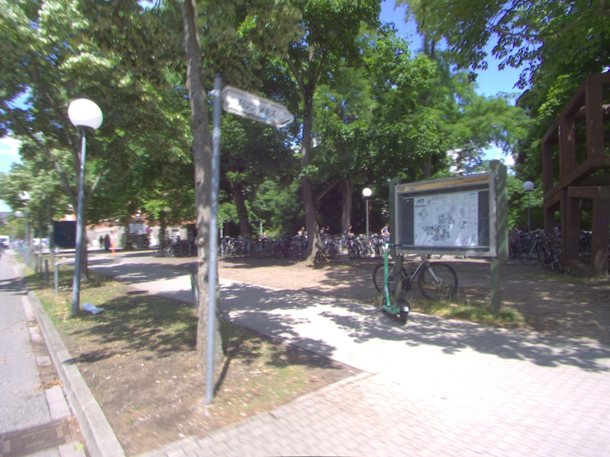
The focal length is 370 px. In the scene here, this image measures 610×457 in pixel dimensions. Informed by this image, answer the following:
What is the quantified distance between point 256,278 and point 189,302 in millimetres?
3932

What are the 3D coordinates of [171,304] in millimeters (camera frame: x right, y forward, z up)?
(-2699, 7577, -1481)

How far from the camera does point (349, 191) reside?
1190 inches

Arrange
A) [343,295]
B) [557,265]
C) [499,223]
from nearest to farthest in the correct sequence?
[499,223] → [343,295] → [557,265]

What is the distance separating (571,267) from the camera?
10075 mm

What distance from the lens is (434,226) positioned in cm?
641

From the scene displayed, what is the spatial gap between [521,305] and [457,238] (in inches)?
55.4

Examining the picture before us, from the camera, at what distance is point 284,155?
12760mm

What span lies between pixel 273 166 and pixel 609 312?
978 centimetres

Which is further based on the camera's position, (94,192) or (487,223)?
(94,192)

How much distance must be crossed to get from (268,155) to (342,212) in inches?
867

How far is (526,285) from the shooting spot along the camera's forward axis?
27.6 feet

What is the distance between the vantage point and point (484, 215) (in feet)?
18.9

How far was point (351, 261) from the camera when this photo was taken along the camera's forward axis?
16.4 m

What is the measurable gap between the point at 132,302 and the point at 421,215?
626cm

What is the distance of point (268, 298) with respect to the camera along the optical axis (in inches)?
314

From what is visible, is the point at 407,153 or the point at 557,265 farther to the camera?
the point at 407,153

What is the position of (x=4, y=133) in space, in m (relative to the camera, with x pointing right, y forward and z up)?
(-9.97, 12.57, 3.02)

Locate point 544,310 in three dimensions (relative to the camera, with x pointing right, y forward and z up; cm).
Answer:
(379, 585, -125)

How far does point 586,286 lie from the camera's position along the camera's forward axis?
8.16 meters

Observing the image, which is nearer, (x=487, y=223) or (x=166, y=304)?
(x=487, y=223)

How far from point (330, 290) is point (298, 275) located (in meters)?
3.16

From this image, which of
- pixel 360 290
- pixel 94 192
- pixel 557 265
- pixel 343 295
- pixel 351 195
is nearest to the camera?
pixel 343 295
